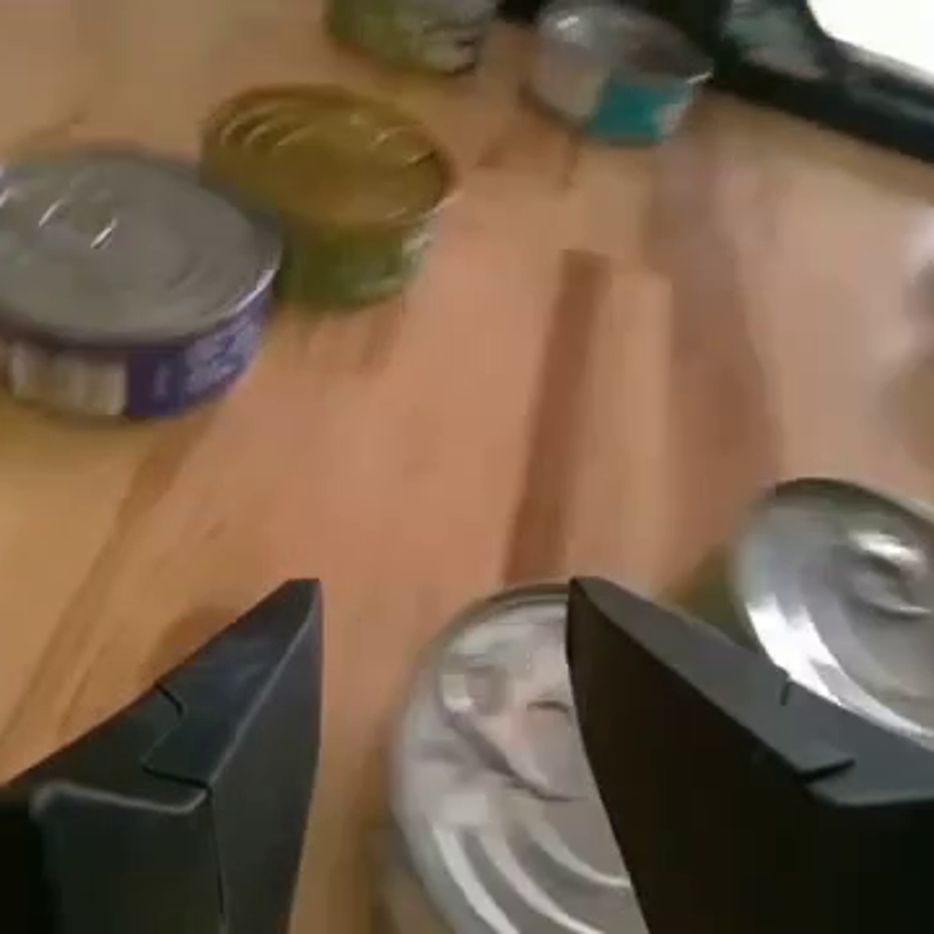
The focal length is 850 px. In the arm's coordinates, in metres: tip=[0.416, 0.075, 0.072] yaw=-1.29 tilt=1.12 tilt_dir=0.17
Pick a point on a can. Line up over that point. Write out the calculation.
Can: pixel (115, 260)
Spot straight below the gripper: (336, 840)
Gap right in the picture ≈ -0.071 m
Gap up in the picture ≈ 0.132 m
Picture right, in the arm's axes = (cos(yaw), sin(yaw)) = (cos(-1.29), sin(-1.29)) = (0.277, -0.961)
Picture up, in the arm's axes = (-sin(yaw), cos(yaw)) = (0.961, 0.277)
Move = gap right · picture right + gap up · picture up = -0.071 · (0.277, -0.961) + 0.132 · (0.961, 0.277) = (0.107, 0.105) m
Target = tip + move = (0.416, 0.075) + (0.107, 0.105) = (0.523, 0.180) m
Distance to move = √(0.107² + 0.105²) = 0.150 m
Lined up before moving (within 0.02 m)? 0.150 ≥ 0.02, so no
